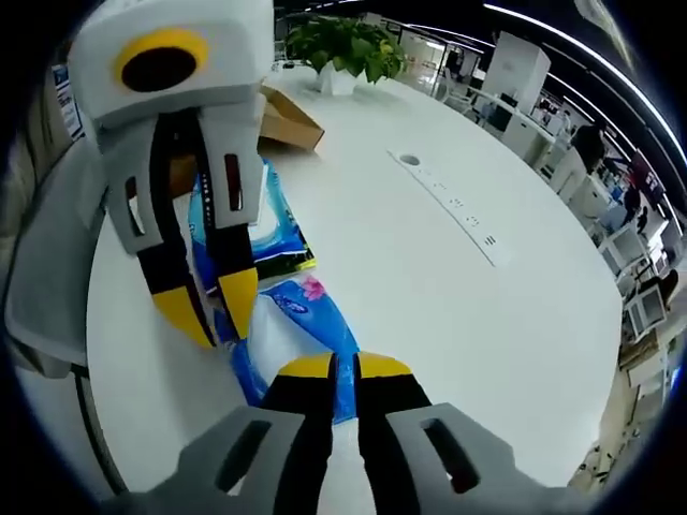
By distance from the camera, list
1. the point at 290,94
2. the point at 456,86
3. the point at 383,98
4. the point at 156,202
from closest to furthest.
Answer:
the point at 156,202 → the point at 290,94 → the point at 383,98 → the point at 456,86

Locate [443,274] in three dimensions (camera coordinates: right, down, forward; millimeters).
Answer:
(120, 25, 254)

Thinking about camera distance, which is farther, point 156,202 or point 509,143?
point 509,143

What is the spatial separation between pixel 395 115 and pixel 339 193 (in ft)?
1.40

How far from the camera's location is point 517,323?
0.732 feet

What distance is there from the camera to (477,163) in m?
0.46

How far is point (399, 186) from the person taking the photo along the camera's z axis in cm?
34.0

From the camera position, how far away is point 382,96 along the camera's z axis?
67.7cm

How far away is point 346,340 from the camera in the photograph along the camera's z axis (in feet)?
0.46

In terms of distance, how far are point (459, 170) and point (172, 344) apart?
55.4cm

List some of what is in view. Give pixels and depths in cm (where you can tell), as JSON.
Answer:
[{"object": "brown shoe box", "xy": [292, 123], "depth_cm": 28.7}, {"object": "socket strip", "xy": [451, 199], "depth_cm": 34.3}, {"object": "table", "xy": [451, 311], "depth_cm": 22.6}, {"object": "potted plant", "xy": [338, 49]}]

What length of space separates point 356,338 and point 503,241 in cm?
28.8

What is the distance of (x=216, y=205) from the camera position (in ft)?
0.30

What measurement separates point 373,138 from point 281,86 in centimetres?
54.7

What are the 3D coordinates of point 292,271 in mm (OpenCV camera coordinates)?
(-53, 19, 227)

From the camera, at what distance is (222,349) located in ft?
0.57

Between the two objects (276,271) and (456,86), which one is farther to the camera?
(456,86)

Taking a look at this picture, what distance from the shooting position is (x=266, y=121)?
264 mm
